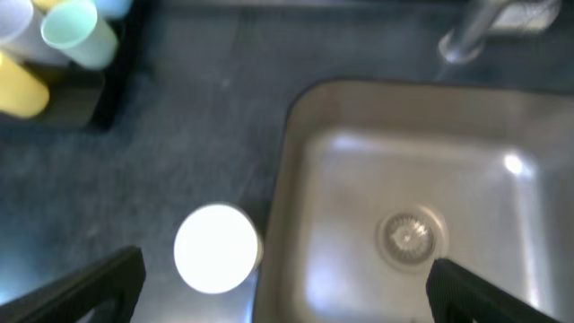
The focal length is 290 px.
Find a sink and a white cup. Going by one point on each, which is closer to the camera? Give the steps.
Sink: pixel (359, 170), depth ≈ 37.5 cm
White cup: pixel (216, 248), depth ≈ 25.2 cm
Compare the depths: 25.2 < 37.5
Closer to the camera: white cup
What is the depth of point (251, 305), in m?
0.322
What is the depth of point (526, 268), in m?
0.316
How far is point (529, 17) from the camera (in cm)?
33.3
